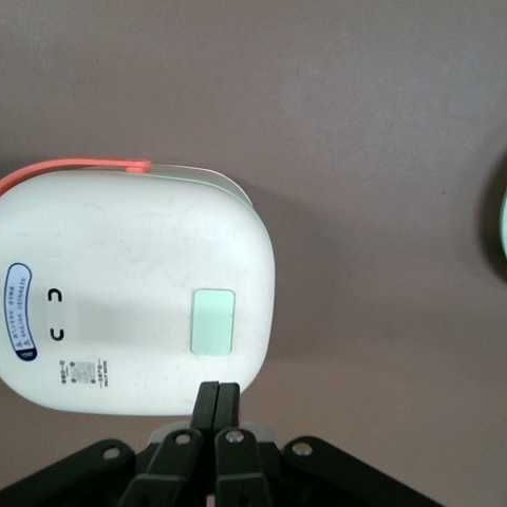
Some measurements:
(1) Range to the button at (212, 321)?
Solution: Roughly 248 mm.
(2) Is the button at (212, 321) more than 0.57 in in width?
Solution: Yes.
